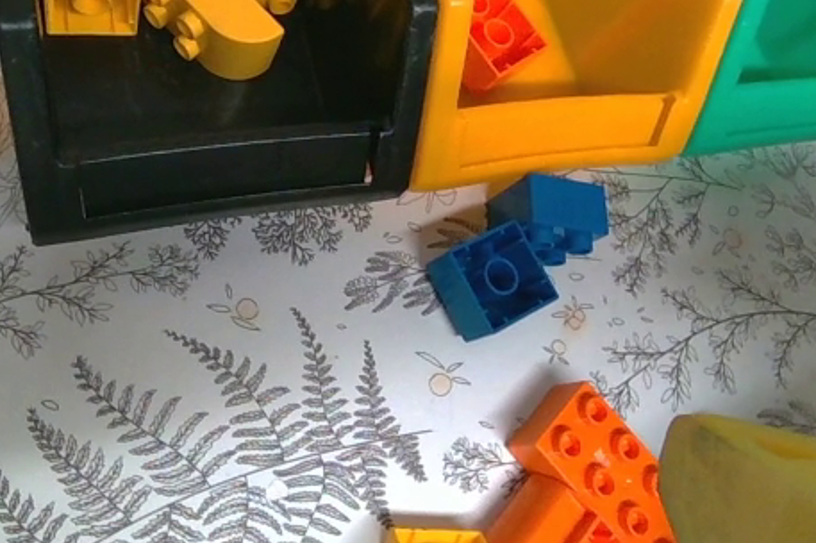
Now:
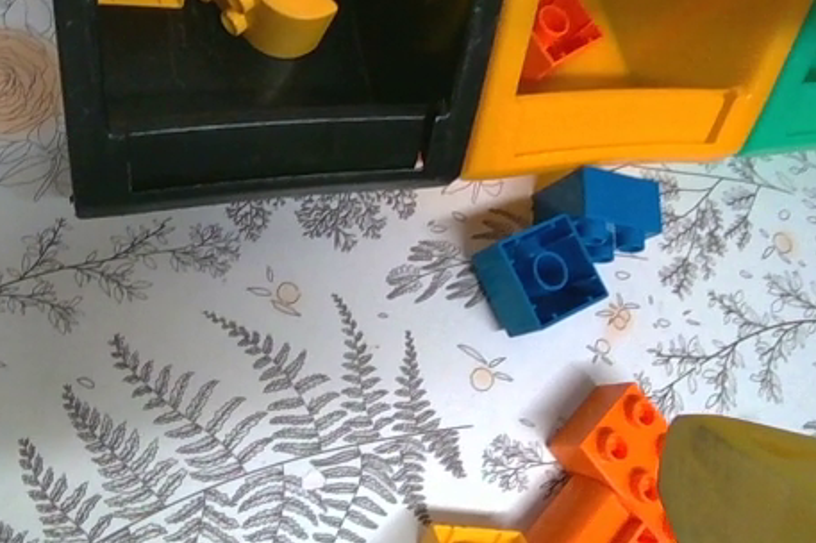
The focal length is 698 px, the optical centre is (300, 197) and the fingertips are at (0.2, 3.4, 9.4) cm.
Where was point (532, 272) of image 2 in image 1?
[483, 278]
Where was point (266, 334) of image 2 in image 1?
[227, 350]
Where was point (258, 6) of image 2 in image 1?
[206, 31]
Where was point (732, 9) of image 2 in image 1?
[666, 17]
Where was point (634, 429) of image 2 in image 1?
[587, 426]
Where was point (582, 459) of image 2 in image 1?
[539, 458]
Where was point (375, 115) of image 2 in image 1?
[322, 133]
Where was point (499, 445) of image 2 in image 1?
[459, 448]
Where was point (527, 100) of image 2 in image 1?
[469, 113]
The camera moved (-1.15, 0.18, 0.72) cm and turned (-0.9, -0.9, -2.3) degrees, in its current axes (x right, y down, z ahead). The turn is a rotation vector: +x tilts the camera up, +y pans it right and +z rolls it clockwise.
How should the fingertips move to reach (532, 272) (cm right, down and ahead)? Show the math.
Same point in image 1: (483, 278)
Lens distortion: small
Corrected for the turn = (483, 278) rotated by (0.9, 0.9, 2.3) degrees = (491, 275)
Shift in x = 491 − 532 = -41 px
Pixels from centre = 491 − 300 = 191 px
Depth = (focal length × move right − pixels from centre × move ahead) ÷ shift = (698 × (-1.15) − 191 × 0.72) ÷ (-41) = (-802.7 − 137.52) ÷ (-41) = -940.22 ÷ (-41) = 22.9 cm
Right of the camera = (x − centre x) × depth ÷ focal length = (532 − 300) × 22.9 ÷ 698 = 7.6 cm
Down from the camera = (y − centre y) × depth ÷ focal length = (272 − 197) × 22.9 ÷ 698 = 2.5 cm
From the fingertips = (right, down, depth) − fingertips = (7.6, 2.5, 22.9) − (0.2, 3.4, 9.4) = (7.4, -0.9, 13.5) cm
Between the fingers? no
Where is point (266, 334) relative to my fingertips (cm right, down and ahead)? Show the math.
Same point in image 1: (227, 350)
Lens distortion: small
Corrected for the turn = (227, 350) rotated by (0.9, 0.9, 2.3) degrees = (232, 336)
Shift in x = 232 − 266 = -34 px
Pixels from centre = 232 − 300 = -68 px
Depth = (focal length × move right − pixels from centre × move ahead) ÷ shift = (698 × (-1.15) − (-68) × 0.72) ÷ (-34) = (-802.7 − (-48.96)) ÷ (-34) = -753.74 ÷ (-34) = 22.2 cm
Right of the camera = (x − centre x) × depth ÷ focal length = (266 − 300) × 22.2 ÷ 698 = -1.1 cm
Down from the camera = (y − centre y) × depth ÷ focal length = (334 − 197) × 22.2 ÷ 698 = 4.4 cm
From the fingertips = (right, down, depth) − fingertips = (-1.1, 4.4, 22.2) − (0.2, 3.4, 9.4) = (-1.3, 1.0, 12.8) cm
Between the fingers? no
